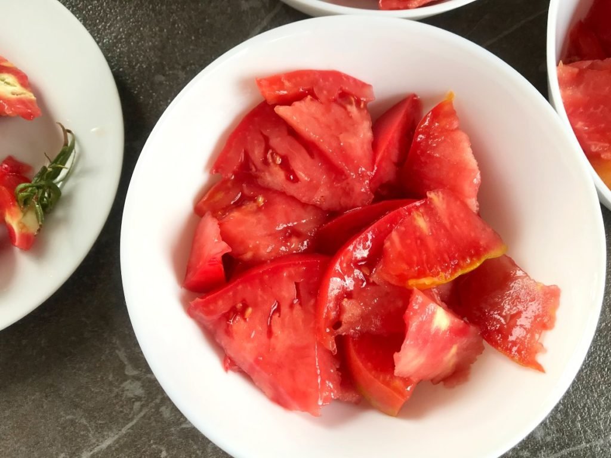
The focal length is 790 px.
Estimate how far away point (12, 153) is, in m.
0.34
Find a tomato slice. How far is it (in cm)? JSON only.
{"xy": [287, 163], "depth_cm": 28.5}
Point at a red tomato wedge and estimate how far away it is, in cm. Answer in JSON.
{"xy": [274, 331], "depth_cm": 27.7}
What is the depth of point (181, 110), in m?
0.27
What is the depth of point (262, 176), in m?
0.29
